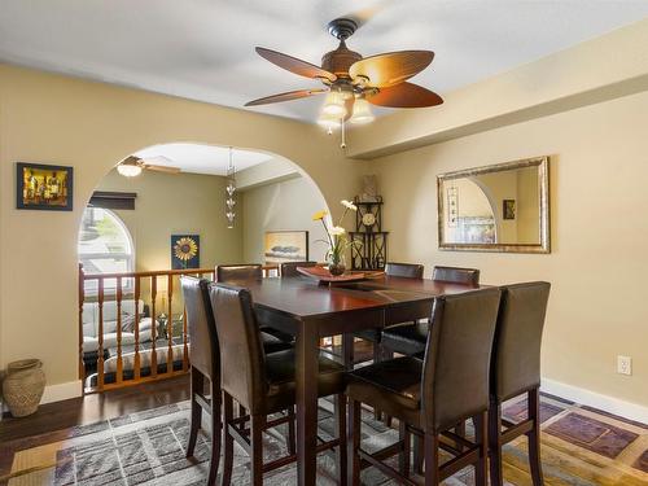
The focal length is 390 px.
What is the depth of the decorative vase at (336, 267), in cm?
257.8
